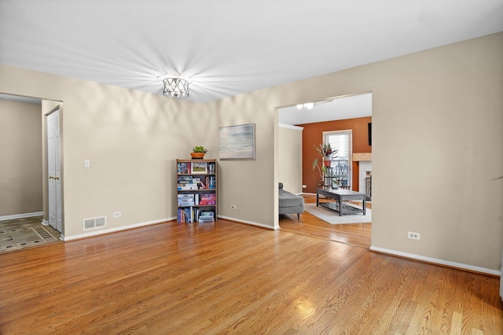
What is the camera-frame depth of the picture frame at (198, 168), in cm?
557.4
